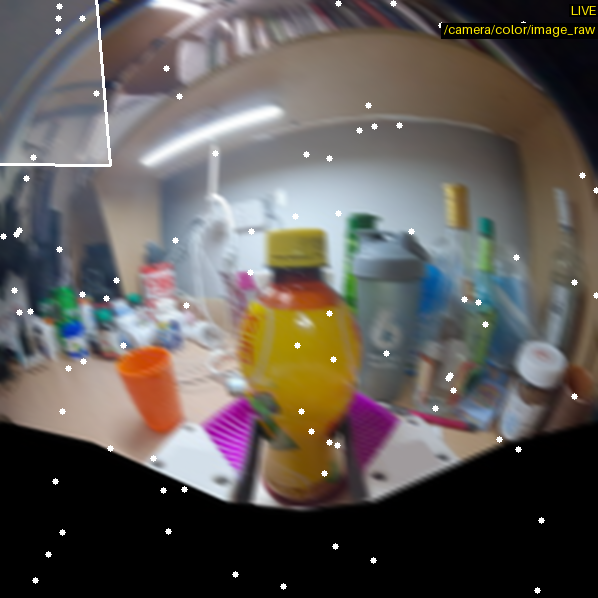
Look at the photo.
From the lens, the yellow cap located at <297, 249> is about 3.3 inches away.
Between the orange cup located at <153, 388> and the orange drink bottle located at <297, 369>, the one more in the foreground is the orange drink bottle.
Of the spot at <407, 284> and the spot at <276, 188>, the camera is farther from the spot at <276, 188>.
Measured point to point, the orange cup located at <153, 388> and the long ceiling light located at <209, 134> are 16.3 inches apart.
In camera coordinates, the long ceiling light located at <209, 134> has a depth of 12.7 inches.
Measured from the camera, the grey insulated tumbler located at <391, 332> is 9.9 inches away.
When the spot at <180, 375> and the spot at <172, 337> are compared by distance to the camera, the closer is the spot at <180, 375>.
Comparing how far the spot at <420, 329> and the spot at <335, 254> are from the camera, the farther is the spot at <335, 254>.
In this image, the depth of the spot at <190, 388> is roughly 12.8 inches.
